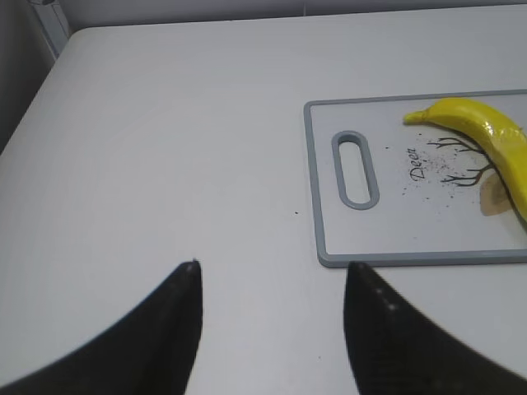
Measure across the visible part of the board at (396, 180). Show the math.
Physical size ~ 18.8 cm
Edge pixels: (310, 183), (497, 177)
Size in the image = sqrt((497 - 310)**2 + (183 - 177)**2) = 187 px
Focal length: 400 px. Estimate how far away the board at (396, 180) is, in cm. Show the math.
Depth = focal length * physical size / size in the image = 400 * 18.8 / 187 = 40.2 cm
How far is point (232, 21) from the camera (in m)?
0.655
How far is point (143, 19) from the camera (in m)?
0.671
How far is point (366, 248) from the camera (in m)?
0.374
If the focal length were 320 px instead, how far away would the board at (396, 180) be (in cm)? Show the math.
Depth = focal length * physical size / size in the image = 320 * 18.8 / 187 = 32.2 cm
